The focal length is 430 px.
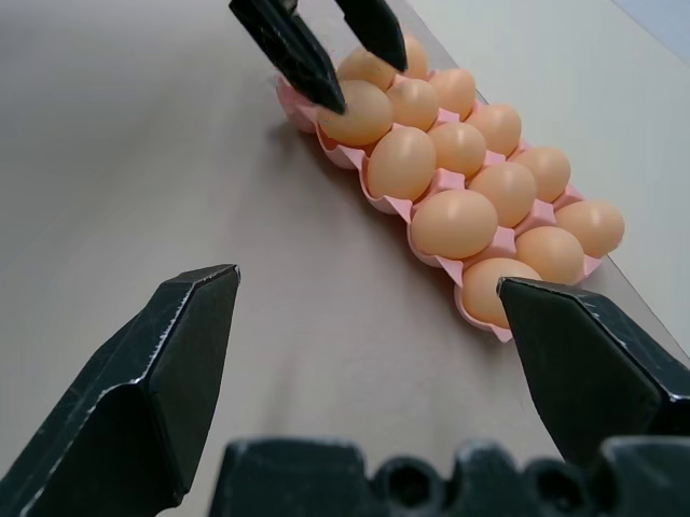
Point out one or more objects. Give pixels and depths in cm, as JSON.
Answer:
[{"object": "carton", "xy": [430, 261], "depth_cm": 23.6}]

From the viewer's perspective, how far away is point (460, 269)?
22.7 centimetres

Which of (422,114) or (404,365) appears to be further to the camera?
(422,114)

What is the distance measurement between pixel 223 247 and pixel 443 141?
0.485ft

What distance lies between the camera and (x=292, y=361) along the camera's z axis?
0.661 feet

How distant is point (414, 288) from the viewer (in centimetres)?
24.9

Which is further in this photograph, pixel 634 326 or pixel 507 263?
pixel 507 263

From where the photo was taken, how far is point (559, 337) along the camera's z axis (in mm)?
78

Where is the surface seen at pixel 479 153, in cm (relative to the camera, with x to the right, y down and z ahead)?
(8.6, -6.5, 26.4)

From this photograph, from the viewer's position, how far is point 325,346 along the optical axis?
0.210 meters

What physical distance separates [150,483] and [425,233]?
0.610ft

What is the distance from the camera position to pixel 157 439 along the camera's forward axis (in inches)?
2.38

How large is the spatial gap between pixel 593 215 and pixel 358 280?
15.3 centimetres

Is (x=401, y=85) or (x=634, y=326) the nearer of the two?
(x=634, y=326)

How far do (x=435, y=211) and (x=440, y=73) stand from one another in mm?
147

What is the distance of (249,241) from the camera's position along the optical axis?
0.237m

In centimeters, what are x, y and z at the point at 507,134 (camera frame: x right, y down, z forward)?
(11.5, -8.5, 29.2)

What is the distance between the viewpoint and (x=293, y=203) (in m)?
0.263
